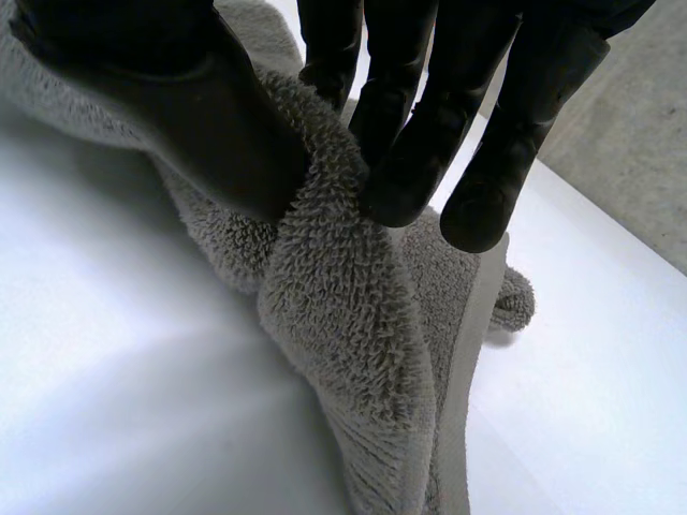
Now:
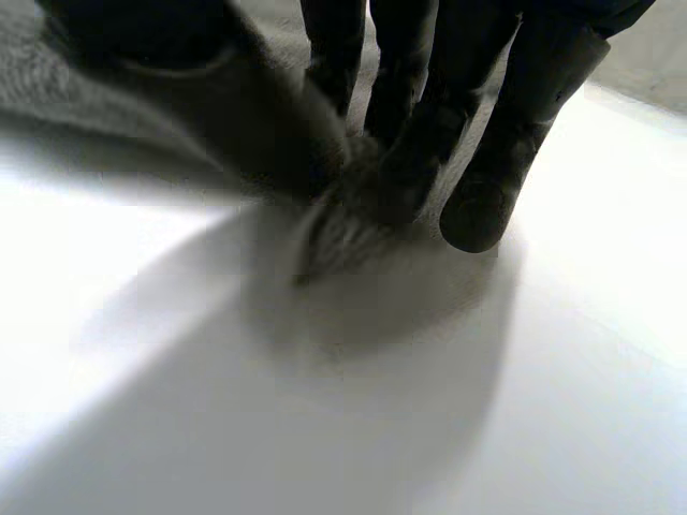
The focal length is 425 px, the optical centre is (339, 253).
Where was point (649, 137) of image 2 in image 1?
out of view
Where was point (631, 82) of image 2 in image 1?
out of view
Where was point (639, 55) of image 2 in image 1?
out of view
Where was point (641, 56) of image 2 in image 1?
out of view
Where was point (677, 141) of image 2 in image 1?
out of view
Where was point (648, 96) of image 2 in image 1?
out of view
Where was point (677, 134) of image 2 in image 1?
out of view
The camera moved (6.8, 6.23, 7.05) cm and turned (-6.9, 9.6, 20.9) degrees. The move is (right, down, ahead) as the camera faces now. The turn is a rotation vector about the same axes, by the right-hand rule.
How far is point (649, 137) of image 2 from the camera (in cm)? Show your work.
Same point in image 1: out of view, so can't triangulate
Depth by eye ~ 43.3 cm
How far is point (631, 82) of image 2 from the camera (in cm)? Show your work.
Same point in image 1: out of view, so can't triangulate
Depth by eye ~ 53.3 cm
